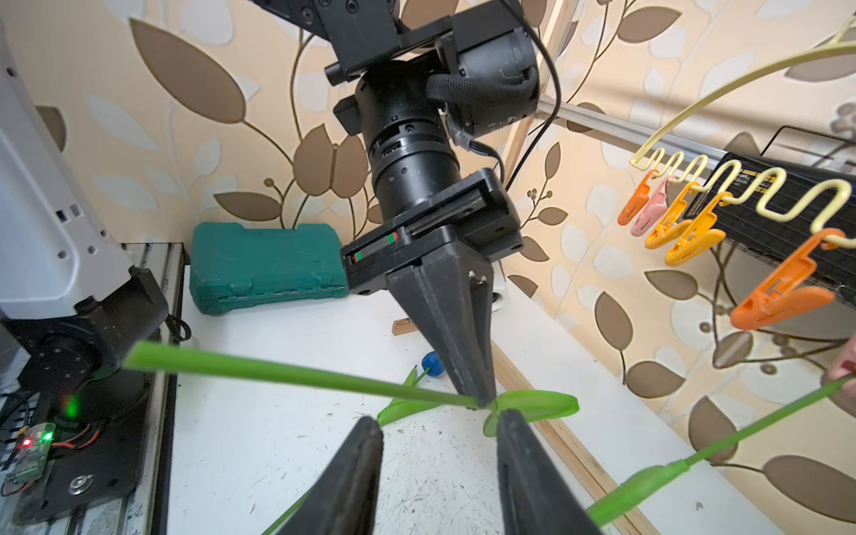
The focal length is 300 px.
Q1. Would a move to the left bring the gripper in line with the orange peg at (x=768, y=303)?
Options: No | Yes
A1. No

Q2. What is the remaining forward travel for the fingers to reach the orange peg at (x=768, y=303)?
Options: 18.3 cm | 11.4 cm
A2. 11.4 cm

